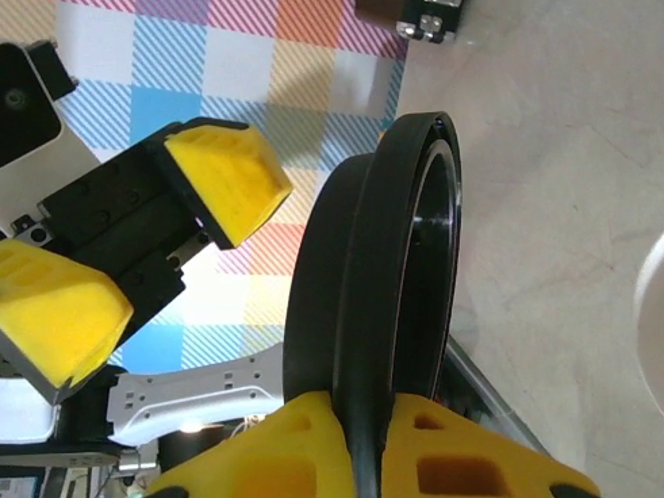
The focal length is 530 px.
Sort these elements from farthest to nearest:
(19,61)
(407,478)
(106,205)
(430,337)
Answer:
1. (106,205)
2. (19,61)
3. (430,337)
4. (407,478)

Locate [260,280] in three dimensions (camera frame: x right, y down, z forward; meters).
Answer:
(-0.110, 0.049, 0.833)

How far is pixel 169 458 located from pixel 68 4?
23.33 inches

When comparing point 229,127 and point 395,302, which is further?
point 229,127

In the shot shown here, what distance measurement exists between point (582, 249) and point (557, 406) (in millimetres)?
116

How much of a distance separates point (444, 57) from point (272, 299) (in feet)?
1.501

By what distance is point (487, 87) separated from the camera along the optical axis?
490 millimetres

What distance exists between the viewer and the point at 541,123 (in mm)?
413

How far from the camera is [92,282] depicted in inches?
6.45

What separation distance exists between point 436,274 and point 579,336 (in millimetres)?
250

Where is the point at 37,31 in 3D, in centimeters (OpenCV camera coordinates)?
(-35.0, -25.8, 63.5)

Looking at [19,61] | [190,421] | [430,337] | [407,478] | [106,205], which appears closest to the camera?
[407,478]

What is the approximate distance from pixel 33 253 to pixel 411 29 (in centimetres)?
45.3

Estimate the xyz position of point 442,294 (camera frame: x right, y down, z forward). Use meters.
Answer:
(0.034, 0.014, 0.164)

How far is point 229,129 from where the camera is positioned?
0.231 m

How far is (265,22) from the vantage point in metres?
0.692

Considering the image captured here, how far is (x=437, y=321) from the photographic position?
0.162 meters

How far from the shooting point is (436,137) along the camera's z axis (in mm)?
108

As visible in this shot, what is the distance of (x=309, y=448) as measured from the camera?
0.241ft

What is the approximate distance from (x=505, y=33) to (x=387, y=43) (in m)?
0.303

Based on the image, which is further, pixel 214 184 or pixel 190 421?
pixel 190 421

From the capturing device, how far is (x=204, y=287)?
81.2cm

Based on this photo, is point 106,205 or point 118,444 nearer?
point 106,205
